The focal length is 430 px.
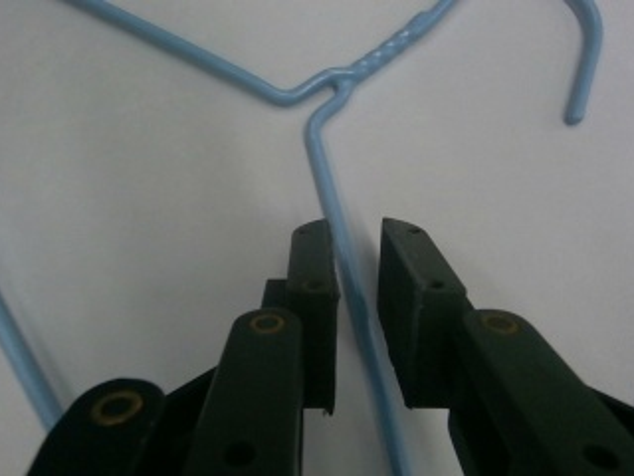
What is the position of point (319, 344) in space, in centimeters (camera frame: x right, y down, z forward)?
(0.0, 1.8, 7.2)

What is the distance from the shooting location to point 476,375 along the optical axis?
0.065m

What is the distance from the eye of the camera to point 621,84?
130 millimetres

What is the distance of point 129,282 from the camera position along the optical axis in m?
0.116

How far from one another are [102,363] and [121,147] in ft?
0.201

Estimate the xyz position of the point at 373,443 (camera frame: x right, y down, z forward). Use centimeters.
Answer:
(1.4, 5.1, 10.5)

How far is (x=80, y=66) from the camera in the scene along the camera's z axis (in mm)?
133

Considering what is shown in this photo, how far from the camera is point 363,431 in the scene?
106mm

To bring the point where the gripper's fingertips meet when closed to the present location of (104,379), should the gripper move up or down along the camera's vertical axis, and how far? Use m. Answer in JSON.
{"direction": "down", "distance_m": 0.028}

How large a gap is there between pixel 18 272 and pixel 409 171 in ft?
0.368

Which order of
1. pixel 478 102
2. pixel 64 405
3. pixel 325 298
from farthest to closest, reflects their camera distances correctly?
pixel 478 102 > pixel 64 405 > pixel 325 298

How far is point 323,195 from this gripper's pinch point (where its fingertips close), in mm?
23

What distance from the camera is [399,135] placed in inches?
4.97

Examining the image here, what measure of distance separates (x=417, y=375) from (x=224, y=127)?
88 mm

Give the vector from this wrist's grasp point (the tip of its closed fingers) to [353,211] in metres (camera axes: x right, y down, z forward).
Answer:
(0.002, -0.016, 0.008)

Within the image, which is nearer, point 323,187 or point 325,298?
point 325,298

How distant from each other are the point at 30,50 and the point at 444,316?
147mm

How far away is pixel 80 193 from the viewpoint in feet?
0.402

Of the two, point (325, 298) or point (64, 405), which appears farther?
point (64, 405)

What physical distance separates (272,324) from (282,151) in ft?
0.229

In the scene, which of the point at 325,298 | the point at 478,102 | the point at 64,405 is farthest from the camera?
the point at 478,102

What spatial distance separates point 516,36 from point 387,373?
0.110 m

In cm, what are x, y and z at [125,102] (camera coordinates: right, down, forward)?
(-5.8, -4.1, 13.0)

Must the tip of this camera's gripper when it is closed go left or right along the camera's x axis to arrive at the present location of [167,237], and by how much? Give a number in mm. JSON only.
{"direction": "left", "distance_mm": 50}

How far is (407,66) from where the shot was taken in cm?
13.2

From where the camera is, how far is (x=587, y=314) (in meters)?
0.113
